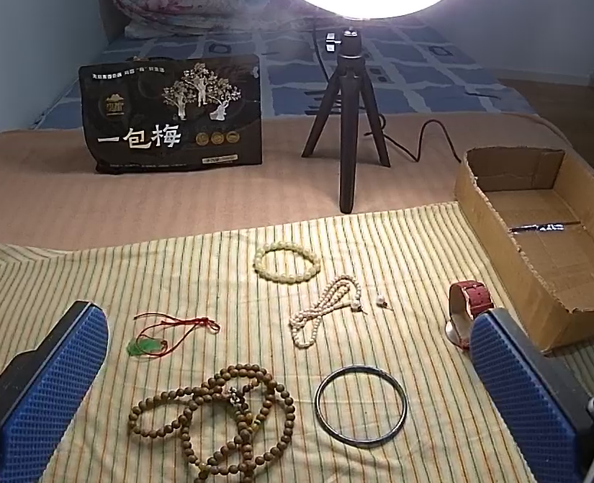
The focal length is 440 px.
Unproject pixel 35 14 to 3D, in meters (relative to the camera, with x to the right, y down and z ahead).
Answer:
(-0.508, -0.422, 0.664)

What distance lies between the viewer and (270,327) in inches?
14.78

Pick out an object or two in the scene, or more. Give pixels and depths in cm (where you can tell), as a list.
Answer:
- black printed bag (172, 114): 51.9 cm
- dark bangle (361, 406)
- brown bead necklace (215, 424)
- tripod (352, 132): 48.5 cm
- white bead string (327, 305)
- pale bracelet (287, 262)

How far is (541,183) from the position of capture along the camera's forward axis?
518 mm

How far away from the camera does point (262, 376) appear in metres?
0.327

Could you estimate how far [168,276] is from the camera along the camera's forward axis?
0.415 metres

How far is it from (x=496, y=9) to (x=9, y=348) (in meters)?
1.969

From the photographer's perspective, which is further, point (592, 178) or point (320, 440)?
point (592, 178)

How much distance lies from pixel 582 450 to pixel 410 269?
1.220 feet

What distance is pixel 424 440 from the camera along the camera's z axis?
11.64 inches

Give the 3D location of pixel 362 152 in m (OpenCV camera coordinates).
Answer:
(0.092, -0.124, 0.606)

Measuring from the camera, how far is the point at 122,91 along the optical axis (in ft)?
1.620

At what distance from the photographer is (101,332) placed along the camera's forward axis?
107 millimetres

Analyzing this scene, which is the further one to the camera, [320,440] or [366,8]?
[366,8]

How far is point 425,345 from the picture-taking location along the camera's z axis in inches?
14.16

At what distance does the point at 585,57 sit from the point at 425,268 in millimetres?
2010

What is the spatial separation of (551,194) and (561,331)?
26.6cm

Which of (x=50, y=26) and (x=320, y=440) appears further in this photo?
(x=50, y=26)
